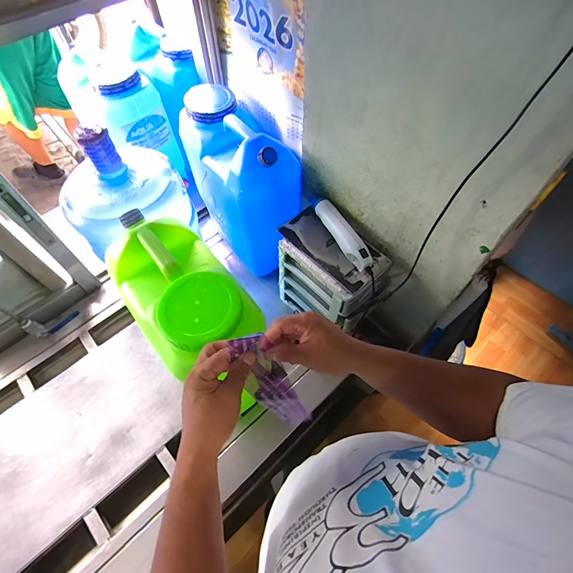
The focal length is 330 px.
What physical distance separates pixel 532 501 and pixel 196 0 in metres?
1.021

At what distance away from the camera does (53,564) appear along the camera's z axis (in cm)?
74.0

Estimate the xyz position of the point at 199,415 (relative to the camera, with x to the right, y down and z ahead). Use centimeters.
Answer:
(-9.2, 13.6, 35.0)

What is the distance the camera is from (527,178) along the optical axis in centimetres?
44.4

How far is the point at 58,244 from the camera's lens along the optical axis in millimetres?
879

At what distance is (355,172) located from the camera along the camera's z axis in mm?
675

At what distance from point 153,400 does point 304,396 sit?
0.412 metres

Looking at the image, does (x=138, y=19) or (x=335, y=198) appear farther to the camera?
(x=138, y=19)

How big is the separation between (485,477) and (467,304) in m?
0.558

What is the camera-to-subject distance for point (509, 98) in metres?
0.413

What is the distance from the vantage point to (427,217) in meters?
0.613

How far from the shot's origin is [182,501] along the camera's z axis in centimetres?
33.2

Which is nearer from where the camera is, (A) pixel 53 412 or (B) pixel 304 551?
(B) pixel 304 551

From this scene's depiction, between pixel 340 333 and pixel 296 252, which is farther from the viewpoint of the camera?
pixel 296 252

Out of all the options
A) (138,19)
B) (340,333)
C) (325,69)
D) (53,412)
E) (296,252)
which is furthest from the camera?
(138,19)

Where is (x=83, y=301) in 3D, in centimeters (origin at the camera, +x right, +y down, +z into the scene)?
(-63.5, 4.7, 104.1)

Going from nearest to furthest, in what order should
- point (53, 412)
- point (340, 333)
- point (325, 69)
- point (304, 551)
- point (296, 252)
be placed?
point (304, 551), point (340, 333), point (325, 69), point (296, 252), point (53, 412)

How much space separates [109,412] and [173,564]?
0.645m

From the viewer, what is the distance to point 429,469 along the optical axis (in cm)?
31.5

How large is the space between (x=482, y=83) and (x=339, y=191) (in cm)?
34.5

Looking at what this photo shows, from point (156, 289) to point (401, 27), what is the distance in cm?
54.3

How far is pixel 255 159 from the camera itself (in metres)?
0.715

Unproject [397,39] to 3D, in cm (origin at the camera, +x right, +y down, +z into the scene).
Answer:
(15.2, -33.8, 45.5)
